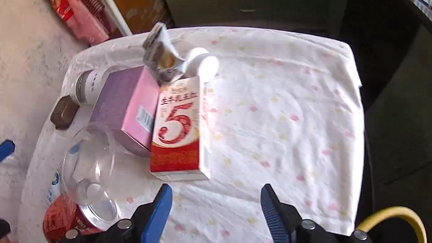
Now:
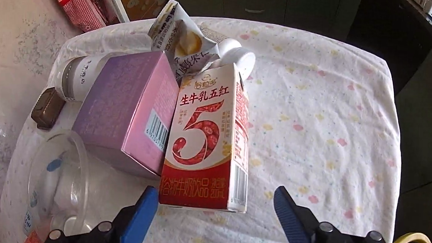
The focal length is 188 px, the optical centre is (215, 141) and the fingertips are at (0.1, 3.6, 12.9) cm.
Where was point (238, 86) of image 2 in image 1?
[203, 92]
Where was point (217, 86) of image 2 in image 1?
[188, 91]
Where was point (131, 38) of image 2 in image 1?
[128, 52]
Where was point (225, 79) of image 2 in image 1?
[194, 87]
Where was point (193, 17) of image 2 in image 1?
[177, 29]
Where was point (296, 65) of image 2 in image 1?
[257, 59]
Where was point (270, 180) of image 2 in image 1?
[228, 150]
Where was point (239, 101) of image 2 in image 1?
[203, 102]
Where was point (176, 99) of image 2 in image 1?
[157, 99]
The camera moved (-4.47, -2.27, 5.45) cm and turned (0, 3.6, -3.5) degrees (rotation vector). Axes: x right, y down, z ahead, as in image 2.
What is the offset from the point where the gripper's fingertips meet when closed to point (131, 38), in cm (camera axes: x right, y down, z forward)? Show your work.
Same point in image 1: (128, 52)
Lens distortion: too large to triangulate
Estimated depth ≈ 23.4 cm
Right of the camera ≈ -12.8 cm
Down from the camera ≈ -15.6 cm
From the fingertips = (right, down, depth) - fingertips = (-12.8, -15.6, 23.4) - (0.1, 3.6, 12.9) = (-12.9, -19.2, 10.5) cm
Between the fingers? no
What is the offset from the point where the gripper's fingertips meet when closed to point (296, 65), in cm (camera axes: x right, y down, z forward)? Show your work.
Same point in image 1: (257, 59)
Lens distortion: too large to triangulate
Estimated depth ≈ 19.3 cm
Right of the camera ≈ 9.5 cm
Down from the camera ≈ -9.0 cm
From the fingertips = (right, down, depth) - fingertips = (9.5, -9.0, 19.3) - (0.1, 3.6, 12.9) = (9.4, -12.6, 6.4) cm
Between the fingers? no
